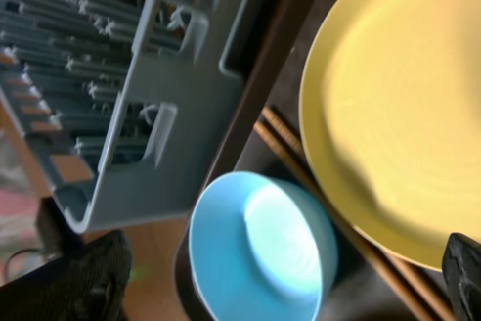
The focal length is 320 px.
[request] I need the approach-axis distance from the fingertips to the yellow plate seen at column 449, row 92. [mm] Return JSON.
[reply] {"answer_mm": 106}
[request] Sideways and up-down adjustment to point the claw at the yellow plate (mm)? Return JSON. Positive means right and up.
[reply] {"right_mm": 95, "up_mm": 22}
